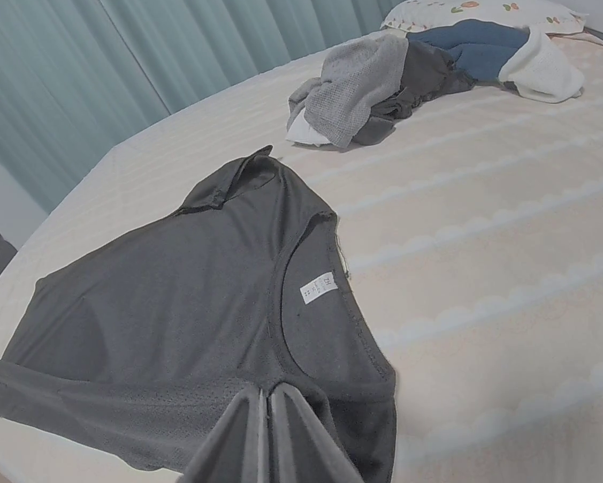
Which object, pixel 349,437 or pixel 399,55, has more distance to the camera?

Pixel 399,55

Quick check: how far is pixel 481,291 from pixel 102,297?

17.3 inches

What's the camera's distance to pixel 89,122?

57.4 inches

Pixel 350,22 and pixel 89,122: distance?

68.8 inches

Is it the case that pixel 481,291 is closer to the camera than pixel 315,43? Write 1 for yes and 0 for no.

1

